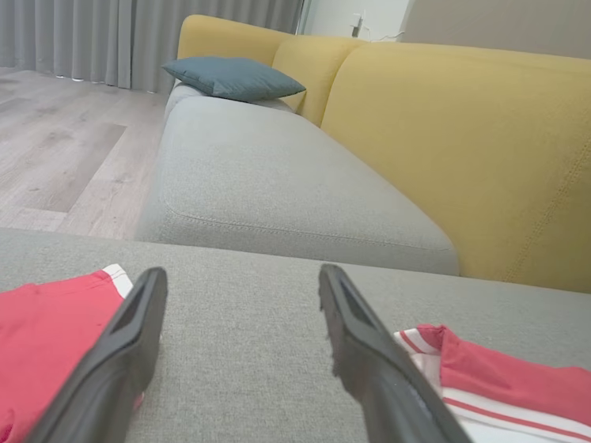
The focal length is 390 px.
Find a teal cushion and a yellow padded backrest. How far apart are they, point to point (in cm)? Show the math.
Teal cushion: at (234, 78), depth ~ 157.6 cm
Yellow padded backrest: at (551, 151), depth ~ 58.6 cm
Difference across the image ~ 73.6 cm
Depth difference = 157.6 - 58.6 = 99.0 cm
Straight-line distance = sqrt(difference across the image**2 + depth difference**2) = sqrt(73.6**2 + 99.0**2) = 123.4 cm
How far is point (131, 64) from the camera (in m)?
3.375
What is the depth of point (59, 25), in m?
3.146
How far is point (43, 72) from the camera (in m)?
3.296
